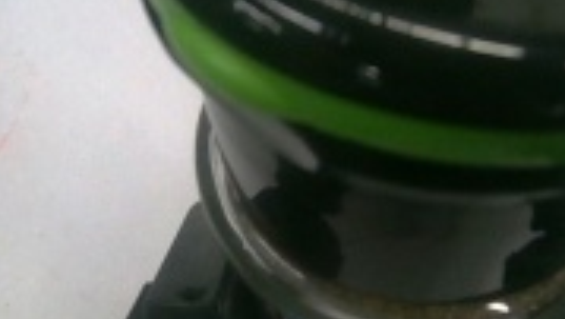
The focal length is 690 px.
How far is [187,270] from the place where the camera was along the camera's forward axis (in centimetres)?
7.6

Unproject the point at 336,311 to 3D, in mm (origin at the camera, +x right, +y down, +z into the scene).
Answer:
(4, 12, 55)

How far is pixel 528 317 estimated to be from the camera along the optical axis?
57 millimetres

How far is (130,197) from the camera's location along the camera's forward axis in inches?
6.02

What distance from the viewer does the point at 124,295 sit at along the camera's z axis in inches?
5.52

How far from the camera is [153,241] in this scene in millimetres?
146

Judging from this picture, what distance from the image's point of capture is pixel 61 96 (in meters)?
0.169

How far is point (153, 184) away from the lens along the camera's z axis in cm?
15.4

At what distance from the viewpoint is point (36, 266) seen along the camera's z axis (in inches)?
5.71

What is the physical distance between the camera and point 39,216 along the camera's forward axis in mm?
152

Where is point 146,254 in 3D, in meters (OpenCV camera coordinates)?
(-0.028, 0.020, 0.145)

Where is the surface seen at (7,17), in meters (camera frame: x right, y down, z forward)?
(-0.071, -0.036, 0.185)
